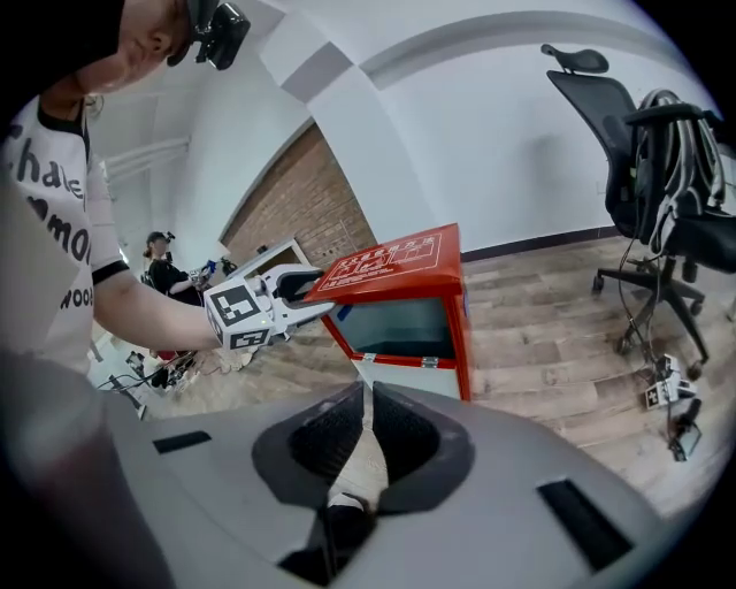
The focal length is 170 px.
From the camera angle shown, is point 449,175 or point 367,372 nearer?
point 367,372

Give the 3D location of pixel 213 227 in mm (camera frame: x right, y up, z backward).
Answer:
(-2230, 1018, -1947)

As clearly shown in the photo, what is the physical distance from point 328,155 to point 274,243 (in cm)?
119.2

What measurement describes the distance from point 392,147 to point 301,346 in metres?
1.48

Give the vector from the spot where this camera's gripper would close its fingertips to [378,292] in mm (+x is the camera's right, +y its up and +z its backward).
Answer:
(28, 60, -183)

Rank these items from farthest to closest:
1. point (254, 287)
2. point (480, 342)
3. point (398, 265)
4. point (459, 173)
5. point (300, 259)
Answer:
point (300, 259)
point (459, 173)
point (480, 342)
point (398, 265)
point (254, 287)

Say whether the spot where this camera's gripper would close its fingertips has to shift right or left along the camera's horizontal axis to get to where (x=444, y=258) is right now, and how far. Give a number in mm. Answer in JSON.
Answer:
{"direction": "right", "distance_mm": 131}

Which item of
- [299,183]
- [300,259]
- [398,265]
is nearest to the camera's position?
[398,265]

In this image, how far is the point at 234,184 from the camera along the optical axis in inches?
54.61

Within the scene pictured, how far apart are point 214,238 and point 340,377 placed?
2846mm

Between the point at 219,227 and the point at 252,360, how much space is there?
1889mm

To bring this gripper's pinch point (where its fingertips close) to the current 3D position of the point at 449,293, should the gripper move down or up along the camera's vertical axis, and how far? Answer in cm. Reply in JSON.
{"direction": "up", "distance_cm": 5.7}

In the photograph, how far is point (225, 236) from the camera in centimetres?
215.1

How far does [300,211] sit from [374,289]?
5.148 ft

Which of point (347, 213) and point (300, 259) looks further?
point (300, 259)

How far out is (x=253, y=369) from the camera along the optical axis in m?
1.32

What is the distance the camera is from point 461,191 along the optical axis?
3.081 ft

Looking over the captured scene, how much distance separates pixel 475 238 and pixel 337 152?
1.09 metres

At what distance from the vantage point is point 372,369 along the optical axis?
463mm

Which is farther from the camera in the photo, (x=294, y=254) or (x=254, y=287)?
(x=294, y=254)

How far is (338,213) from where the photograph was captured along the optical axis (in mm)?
1382

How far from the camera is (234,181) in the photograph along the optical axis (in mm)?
1356

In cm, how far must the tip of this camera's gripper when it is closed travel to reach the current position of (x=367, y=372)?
41.1

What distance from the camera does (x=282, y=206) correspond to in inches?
59.95

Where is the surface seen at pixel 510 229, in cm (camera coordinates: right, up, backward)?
(97.0, 45.7, -93.7)

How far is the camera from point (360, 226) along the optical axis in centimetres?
138.5

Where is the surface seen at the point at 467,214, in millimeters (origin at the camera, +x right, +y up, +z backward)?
(679, 556, -1012)
